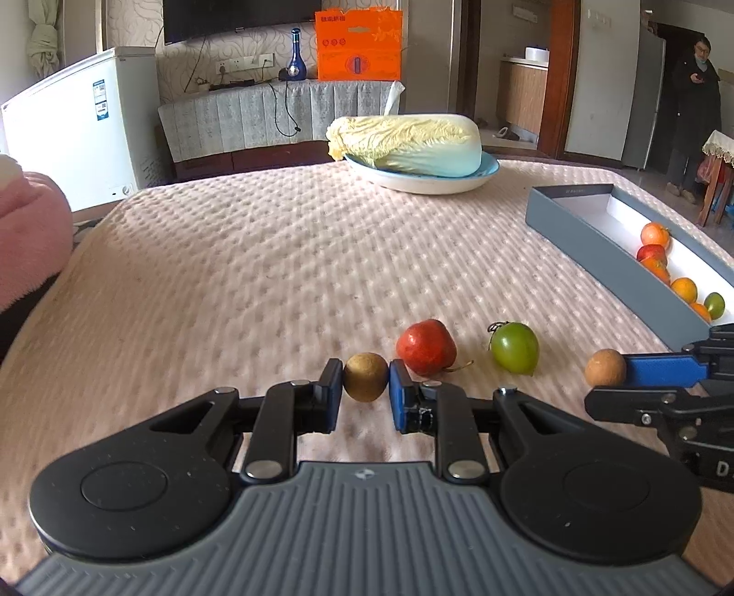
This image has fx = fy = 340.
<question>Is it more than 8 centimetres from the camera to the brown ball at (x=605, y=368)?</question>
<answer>yes</answer>
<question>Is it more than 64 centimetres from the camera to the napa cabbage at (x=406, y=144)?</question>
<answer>no</answer>
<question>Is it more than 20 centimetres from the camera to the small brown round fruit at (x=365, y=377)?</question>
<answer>no</answer>
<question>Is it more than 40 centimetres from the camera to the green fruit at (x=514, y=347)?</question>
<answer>no</answer>
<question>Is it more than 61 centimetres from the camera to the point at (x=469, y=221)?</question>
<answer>no</answer>
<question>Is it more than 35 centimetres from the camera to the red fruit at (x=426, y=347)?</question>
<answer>no</answer>
